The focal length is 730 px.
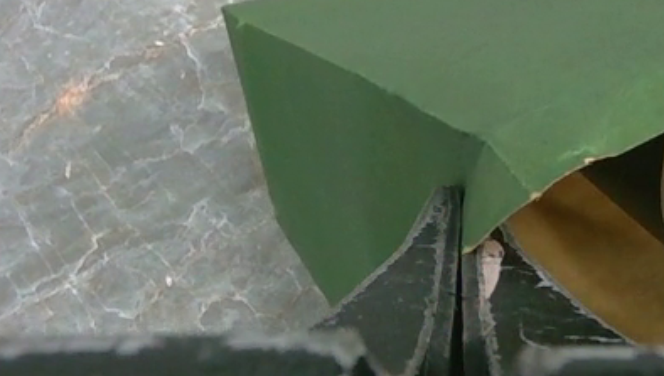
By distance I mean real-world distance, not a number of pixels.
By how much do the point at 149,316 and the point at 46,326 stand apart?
42 mm

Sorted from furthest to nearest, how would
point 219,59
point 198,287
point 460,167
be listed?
point 219,59
point 198,287
point 460,167

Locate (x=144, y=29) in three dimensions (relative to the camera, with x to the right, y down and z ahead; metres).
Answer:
(-0.097, -0.084, 0.402)

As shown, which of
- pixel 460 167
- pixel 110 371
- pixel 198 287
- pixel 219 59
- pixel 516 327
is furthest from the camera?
pixel 219 59

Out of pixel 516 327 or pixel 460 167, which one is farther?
pixel 460 167

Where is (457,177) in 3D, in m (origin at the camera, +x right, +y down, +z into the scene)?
(0.023, -0.002, 0.131)

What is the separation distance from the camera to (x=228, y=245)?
37.3cm

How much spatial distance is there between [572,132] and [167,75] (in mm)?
311

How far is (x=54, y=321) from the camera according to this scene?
1.169 ft

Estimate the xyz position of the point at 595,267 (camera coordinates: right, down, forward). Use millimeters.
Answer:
(100, 30, 267)

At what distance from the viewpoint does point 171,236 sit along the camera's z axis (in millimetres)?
372

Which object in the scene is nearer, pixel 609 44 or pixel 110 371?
pixel 110 371

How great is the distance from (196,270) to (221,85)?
9.7 cm

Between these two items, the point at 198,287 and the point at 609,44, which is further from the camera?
the point at 198,287

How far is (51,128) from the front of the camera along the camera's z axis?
38.1 centimetres

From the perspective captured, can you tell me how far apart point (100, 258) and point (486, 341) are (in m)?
0.314

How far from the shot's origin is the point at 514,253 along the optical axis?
0.104 meters

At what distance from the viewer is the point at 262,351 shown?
3.6 centimetres

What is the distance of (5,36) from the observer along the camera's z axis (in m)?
0.393

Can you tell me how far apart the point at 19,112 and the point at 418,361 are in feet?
1.157

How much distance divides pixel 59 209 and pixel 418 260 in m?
0.299

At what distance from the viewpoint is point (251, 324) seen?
1.191 ft

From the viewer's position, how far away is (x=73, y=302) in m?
0.359
